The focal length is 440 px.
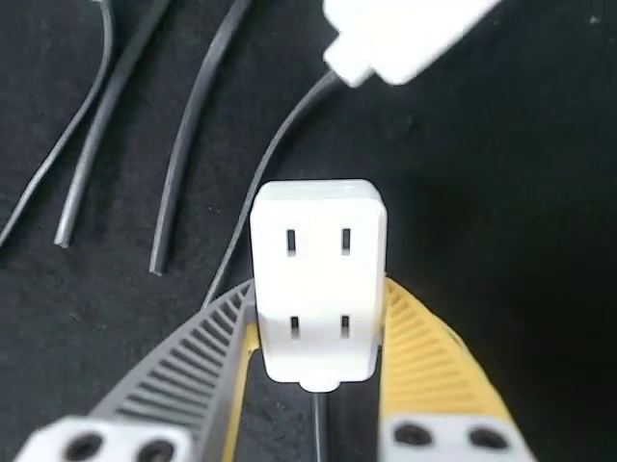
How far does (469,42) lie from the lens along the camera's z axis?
4.81 inches

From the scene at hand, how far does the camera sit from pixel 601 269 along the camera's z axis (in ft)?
0.43

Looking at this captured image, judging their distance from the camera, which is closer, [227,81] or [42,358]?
[227,81]

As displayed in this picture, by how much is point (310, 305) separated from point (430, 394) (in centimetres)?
3.6

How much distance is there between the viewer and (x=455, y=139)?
0.419 feet

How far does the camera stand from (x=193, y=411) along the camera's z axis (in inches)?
3.18

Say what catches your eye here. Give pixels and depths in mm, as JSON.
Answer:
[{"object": "white outlet socket", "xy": [318, 280], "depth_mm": 108}]

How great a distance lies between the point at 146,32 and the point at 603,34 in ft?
0.42

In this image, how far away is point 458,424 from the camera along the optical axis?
0.243ft

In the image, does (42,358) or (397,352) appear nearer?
(397,352)

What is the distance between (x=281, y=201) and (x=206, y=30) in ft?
0.20

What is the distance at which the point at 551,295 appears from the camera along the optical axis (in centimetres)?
13.3

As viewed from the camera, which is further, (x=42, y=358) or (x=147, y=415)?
(x=42, y=358)

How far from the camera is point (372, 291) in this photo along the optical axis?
0.11m

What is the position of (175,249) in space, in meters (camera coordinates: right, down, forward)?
(-0.040, 0.008, 0.143)

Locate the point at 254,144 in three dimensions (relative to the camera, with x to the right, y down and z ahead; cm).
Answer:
(-1.3, -2.5, 13.4)

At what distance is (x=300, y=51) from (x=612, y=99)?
88mm

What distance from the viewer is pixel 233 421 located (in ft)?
0.30
